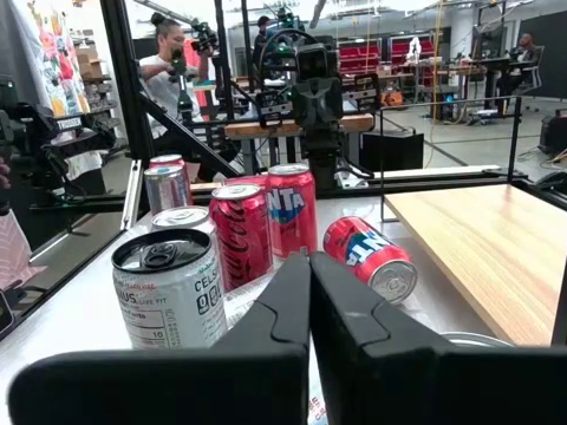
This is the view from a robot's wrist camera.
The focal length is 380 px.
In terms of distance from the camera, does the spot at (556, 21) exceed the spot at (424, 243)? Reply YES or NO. YES
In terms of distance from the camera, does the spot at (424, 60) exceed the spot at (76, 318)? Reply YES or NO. YES
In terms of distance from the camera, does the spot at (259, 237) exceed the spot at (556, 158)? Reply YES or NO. NO
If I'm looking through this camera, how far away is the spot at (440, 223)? 19.5 in
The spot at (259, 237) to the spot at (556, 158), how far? 170.1 in
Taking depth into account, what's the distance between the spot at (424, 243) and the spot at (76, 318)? 16.4 in
